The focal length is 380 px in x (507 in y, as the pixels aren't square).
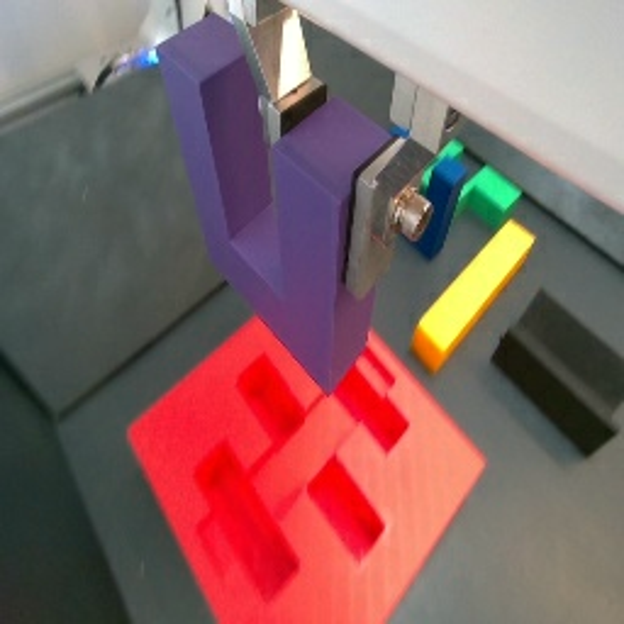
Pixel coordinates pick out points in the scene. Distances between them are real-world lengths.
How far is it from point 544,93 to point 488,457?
0.393 meters

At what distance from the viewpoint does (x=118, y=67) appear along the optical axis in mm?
641

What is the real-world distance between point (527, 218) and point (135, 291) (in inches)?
21.41

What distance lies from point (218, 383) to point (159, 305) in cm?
13.0

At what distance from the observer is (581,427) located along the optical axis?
387 mm

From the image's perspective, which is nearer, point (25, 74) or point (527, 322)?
point (527, 322)

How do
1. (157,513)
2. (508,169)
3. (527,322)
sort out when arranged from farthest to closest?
(508,169) → (527,322) → (157,513)

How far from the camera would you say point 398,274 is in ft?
1.657

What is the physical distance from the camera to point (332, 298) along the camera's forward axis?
0.473ft

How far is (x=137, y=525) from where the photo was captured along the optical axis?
0.357 meters

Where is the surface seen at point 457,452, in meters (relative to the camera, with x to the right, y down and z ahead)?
(0.136, 0.092, 0.340)

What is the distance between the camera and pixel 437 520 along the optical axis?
12.35 inches

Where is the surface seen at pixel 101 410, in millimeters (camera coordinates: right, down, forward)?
(-219, 78, 408)

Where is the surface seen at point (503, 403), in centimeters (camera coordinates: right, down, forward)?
(22.1, 7.4, 42.2)

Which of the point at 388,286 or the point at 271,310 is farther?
the point at 388,286

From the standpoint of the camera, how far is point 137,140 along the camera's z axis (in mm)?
421

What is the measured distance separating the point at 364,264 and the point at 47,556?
30.6 cm

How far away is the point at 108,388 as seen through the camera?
420mm

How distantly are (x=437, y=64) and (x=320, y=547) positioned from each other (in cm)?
29.0

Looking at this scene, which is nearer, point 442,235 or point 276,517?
point 276,517

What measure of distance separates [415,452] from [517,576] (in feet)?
0.422

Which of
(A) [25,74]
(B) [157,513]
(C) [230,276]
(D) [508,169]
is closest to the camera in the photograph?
(C) [230,276]

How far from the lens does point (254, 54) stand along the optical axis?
0.390 ft
